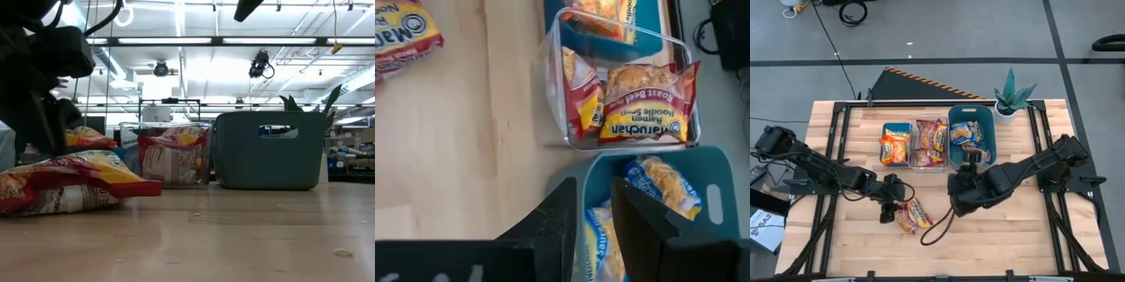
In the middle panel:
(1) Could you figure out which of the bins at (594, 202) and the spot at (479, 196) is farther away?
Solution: The bins at (594, 202) lies farther out.
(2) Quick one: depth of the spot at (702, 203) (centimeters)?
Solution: About 40.0 cm.
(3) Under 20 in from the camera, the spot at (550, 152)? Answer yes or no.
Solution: Yes.
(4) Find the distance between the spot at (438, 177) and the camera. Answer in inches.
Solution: The camera is 11.2 in from the spot at (438, 177).
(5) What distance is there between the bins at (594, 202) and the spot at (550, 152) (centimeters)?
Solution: Around 9.9 cm, point to point.
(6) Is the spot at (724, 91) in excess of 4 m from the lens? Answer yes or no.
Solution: No.
